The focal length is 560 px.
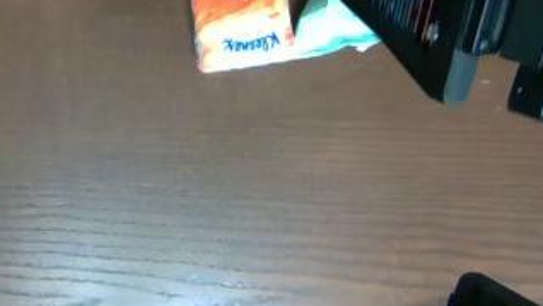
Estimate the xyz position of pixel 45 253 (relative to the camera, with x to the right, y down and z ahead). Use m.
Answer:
(-0.132, 0.059, 0.311)

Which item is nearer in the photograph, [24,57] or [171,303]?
[24,57]

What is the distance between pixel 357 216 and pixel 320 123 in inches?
2.36

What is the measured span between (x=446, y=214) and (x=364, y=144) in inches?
2.63

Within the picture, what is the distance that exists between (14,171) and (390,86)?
0.23 metres

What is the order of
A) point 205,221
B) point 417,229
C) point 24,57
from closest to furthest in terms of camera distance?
point 24,57
point 205,221
point 417,229

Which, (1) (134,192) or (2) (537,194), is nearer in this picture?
(1) (134,192)

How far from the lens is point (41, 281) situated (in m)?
0.31

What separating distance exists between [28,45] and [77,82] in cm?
3.6

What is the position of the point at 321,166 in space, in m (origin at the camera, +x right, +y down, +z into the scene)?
(0.028, 0.007, 0.340)

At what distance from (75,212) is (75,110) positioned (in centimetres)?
6.0

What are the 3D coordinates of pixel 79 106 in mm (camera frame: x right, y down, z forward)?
(-111, -26, 307)

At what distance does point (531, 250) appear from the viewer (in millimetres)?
374

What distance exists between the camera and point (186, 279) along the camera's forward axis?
331 mm

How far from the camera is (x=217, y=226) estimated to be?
33.1cm

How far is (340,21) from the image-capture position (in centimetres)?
29.4

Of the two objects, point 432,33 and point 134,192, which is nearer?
point 432,33

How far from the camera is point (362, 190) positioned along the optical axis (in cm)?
34.7

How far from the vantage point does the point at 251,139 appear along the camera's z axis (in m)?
0.33

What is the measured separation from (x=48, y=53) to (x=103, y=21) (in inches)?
1.44

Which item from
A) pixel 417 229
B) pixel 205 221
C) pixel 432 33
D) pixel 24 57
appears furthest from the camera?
pixel 417 229

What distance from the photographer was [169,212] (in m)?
0.32

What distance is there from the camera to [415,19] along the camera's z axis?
9.30 inches
